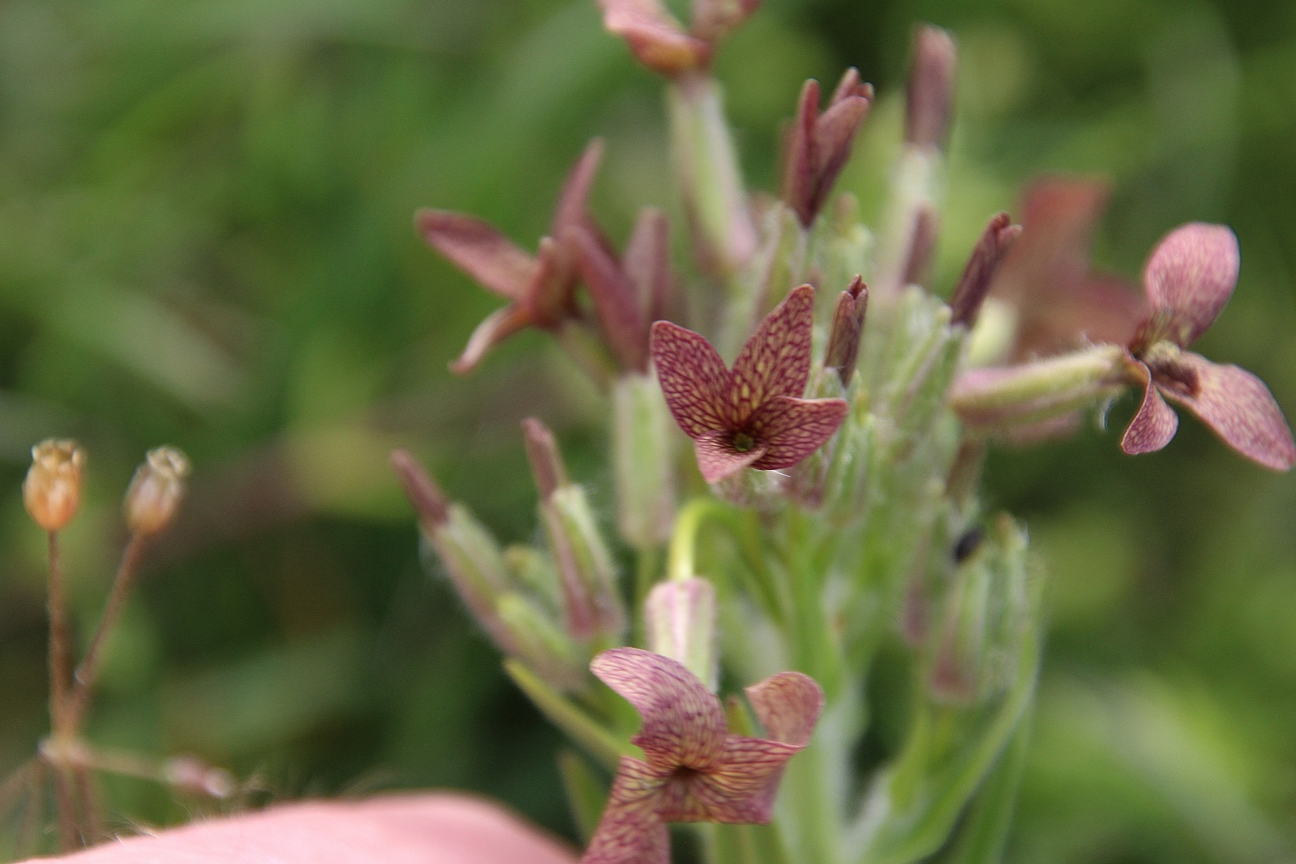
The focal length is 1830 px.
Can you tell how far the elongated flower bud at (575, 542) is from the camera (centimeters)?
Around 13.8 centimeters

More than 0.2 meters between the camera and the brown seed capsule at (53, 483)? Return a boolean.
False

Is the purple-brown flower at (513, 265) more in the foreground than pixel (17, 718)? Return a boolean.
True

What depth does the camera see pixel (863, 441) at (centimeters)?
Around 13.2 centimeters

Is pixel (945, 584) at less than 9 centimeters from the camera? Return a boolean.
False

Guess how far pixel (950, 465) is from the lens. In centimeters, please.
Around 14.4 centimeters

